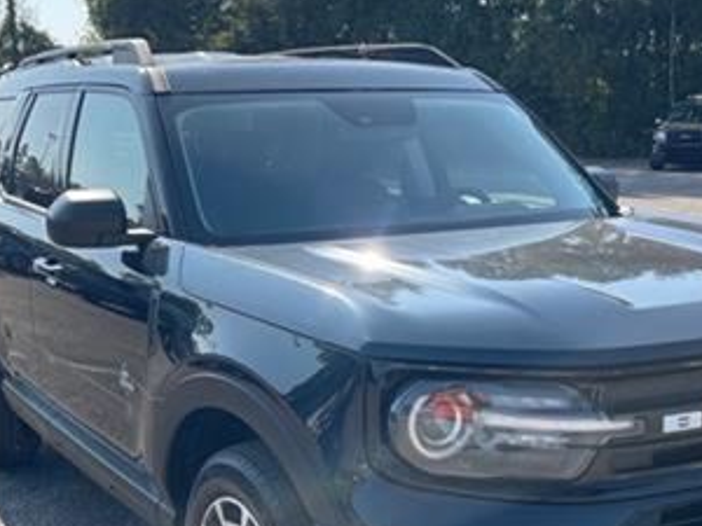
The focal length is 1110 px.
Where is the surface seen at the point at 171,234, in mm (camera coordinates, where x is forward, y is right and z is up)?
(3462, -555, 84)

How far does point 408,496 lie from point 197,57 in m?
2.50

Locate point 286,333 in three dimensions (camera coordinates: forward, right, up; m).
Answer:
(2.80, -0.16, -0.18)

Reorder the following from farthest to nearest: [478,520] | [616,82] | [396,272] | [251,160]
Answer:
1. [616,82]
2. [251,160]
3. [396,272]
4. [478,520]

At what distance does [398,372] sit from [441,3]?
3170cm

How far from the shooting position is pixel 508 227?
12.1ft

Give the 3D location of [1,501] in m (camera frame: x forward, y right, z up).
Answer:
(5.04, -1.61, -1.10)

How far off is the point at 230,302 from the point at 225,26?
32.2 meters

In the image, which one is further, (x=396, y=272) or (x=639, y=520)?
(x=396, y=272)

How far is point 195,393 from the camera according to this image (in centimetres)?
310

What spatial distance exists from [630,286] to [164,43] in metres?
32.6

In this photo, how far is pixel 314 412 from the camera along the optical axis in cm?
265

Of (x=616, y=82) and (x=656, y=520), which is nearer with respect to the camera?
(x=656, y=520)

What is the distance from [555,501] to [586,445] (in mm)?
143

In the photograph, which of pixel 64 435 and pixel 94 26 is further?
pixel 94 26

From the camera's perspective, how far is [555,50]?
104 feet

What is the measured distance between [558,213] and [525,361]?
1580 mm

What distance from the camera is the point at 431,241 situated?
11.3ft

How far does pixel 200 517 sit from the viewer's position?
123 inches

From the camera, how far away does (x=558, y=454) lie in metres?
2.45

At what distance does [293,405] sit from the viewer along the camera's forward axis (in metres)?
2.71

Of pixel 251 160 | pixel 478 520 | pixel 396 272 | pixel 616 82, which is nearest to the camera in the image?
pixel 478 520

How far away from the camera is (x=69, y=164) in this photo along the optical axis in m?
4.38
